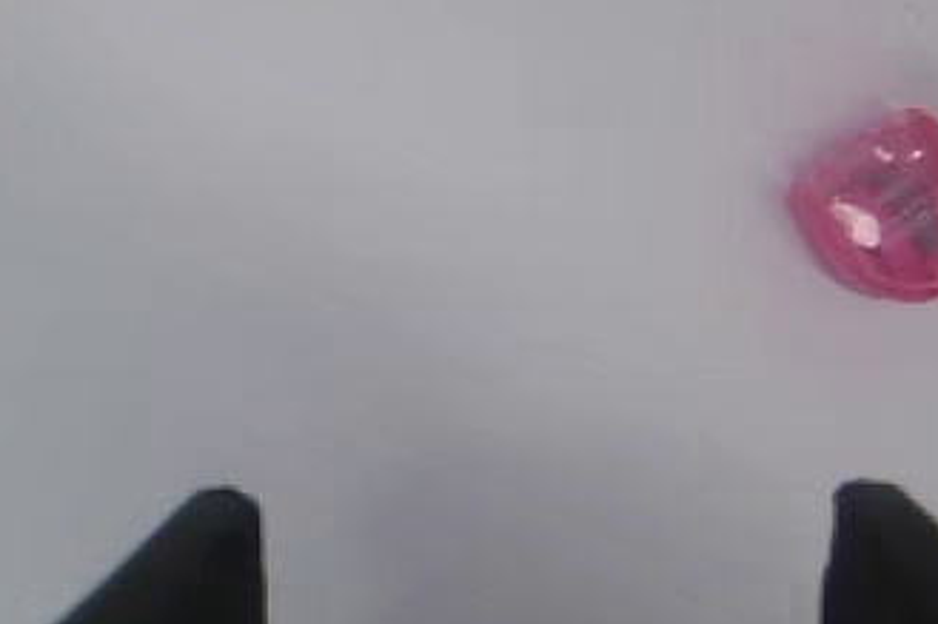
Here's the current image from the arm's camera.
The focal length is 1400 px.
- Straight-line distance, gripper fingertips to the pink sharpener? A rough figure will do. Tell me briefly.
- It's 21 centimetres.
